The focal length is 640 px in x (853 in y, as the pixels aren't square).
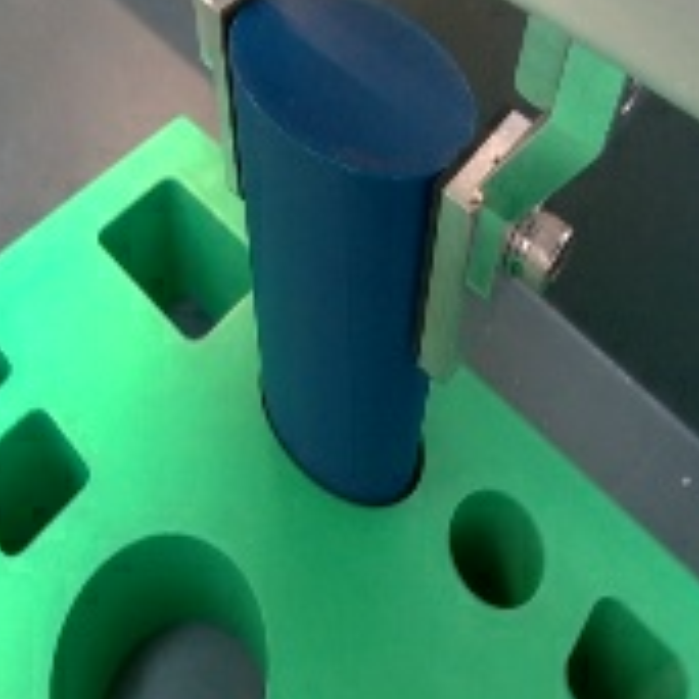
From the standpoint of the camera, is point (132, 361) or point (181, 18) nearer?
point (132, 361)

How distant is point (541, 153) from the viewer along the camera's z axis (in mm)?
108

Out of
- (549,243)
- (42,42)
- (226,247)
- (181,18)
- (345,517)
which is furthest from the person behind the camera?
(181,18)

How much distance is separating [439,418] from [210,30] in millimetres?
105

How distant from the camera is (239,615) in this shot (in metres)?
0.186

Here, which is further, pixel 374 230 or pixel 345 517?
pixel 345 517

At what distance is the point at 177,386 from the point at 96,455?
28mm

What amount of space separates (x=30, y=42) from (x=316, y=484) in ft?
0.912

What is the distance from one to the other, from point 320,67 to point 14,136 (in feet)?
0.794

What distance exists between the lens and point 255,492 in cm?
17.6

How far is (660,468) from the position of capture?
253 millimetres

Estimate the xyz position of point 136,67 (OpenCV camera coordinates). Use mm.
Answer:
(-114, -113, 338)

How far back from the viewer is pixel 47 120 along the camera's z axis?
313mm

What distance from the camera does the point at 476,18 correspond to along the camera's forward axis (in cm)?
26.3

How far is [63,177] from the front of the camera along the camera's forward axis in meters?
0.295

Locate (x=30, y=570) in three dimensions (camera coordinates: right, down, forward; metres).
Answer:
(-0.083, 0.043, 0.159)

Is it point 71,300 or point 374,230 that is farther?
point 71,300

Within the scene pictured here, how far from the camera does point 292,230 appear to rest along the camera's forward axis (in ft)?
0.416

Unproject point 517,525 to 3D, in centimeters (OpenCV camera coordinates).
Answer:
(4.8, 3.8, 18.6)

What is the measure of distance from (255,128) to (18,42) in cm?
28.8

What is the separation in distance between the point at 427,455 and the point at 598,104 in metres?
0.103

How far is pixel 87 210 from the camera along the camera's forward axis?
220 mm

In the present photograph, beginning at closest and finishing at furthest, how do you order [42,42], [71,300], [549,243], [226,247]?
[549,243], [71,300], [226,247], [42,42]
